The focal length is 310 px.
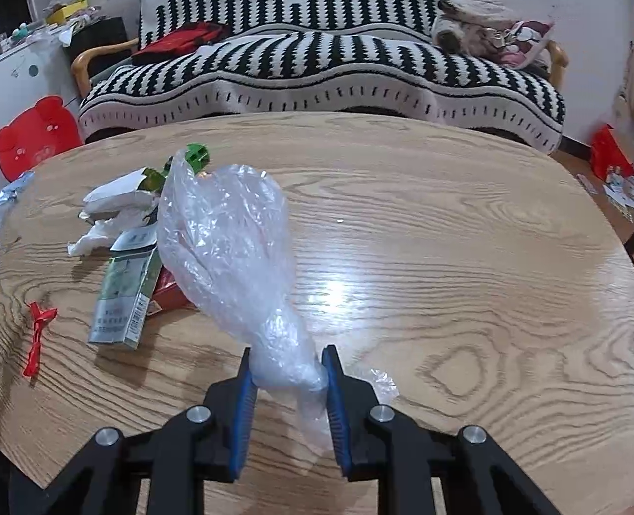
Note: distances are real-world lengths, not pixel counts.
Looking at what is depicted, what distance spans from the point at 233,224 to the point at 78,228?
0.320 m

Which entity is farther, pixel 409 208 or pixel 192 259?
pixel 409 208

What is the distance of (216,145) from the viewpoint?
1.255ft

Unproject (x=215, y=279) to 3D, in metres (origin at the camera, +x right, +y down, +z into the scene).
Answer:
(-0.034, 0.007, 0.098)

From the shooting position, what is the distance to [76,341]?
19.3 cm

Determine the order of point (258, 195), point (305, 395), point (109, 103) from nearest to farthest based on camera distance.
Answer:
point (305, 395) < point (258, 195) < point (109, 103)

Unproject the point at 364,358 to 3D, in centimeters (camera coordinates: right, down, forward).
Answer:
(3.2, 6.6, 19.0)

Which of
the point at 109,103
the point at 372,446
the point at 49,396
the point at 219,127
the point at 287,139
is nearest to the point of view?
the point at 372,446

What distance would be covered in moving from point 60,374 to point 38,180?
50.3cm

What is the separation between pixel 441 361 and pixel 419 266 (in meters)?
0.082

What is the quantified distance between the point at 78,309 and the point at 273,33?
1.198 metres

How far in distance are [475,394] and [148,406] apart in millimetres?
222

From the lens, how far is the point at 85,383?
0.170 meters

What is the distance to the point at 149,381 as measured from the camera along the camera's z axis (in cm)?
17.6

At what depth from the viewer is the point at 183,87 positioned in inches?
28.47

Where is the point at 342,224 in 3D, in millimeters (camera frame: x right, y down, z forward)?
(23, -30, 271)

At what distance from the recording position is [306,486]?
137 mm

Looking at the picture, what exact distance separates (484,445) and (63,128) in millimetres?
1258

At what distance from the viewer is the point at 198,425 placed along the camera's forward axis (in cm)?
6.1

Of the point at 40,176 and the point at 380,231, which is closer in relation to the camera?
the point at 380,231

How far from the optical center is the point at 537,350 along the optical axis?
185 millimetres

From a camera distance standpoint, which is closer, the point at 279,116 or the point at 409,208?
the point at 409,208

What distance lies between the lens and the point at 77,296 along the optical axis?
224 millimetres
